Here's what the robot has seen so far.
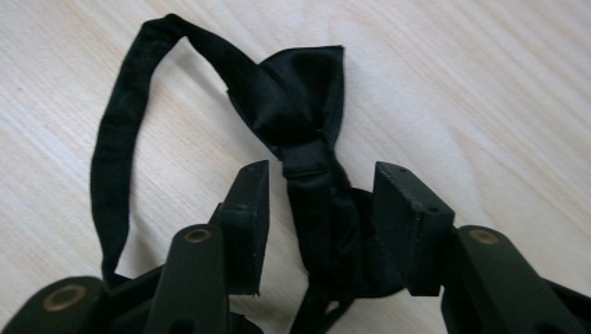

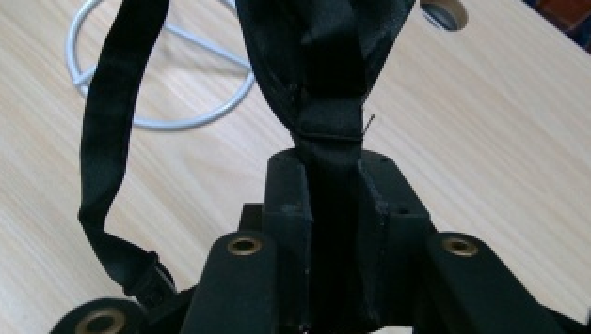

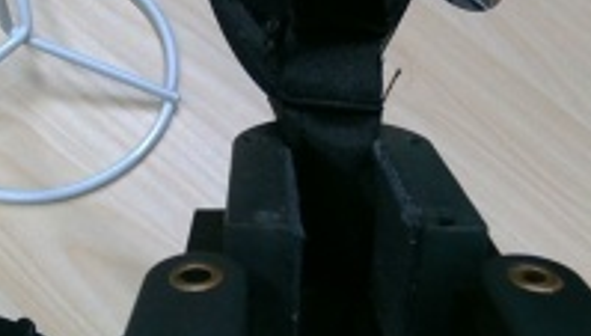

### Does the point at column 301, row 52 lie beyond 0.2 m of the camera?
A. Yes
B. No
B

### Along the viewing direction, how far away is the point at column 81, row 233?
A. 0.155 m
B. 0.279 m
B

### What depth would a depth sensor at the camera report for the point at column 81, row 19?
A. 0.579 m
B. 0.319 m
B

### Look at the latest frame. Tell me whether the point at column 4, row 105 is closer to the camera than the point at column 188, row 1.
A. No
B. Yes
B

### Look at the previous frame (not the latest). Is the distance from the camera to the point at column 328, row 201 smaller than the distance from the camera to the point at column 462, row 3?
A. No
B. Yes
B

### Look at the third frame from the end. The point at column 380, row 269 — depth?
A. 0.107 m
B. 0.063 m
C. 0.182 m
A

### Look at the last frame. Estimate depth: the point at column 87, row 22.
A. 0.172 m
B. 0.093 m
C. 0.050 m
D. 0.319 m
D

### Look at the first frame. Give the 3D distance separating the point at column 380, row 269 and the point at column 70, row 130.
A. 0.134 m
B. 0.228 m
A

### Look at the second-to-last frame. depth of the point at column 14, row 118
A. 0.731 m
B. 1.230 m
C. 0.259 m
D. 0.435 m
C

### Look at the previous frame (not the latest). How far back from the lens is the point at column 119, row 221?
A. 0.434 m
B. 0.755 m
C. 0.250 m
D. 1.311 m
C

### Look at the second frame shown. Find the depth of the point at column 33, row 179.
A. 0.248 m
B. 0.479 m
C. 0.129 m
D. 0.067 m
A

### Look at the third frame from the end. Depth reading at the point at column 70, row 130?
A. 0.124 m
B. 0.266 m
A

